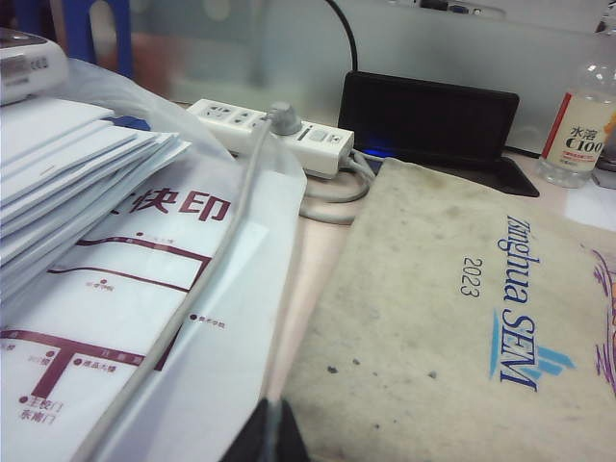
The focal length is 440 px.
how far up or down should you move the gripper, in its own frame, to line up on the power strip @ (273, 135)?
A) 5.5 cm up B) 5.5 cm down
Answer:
B
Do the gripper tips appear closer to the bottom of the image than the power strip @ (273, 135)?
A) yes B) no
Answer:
A
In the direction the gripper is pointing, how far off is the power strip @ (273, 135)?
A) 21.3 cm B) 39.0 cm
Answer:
B
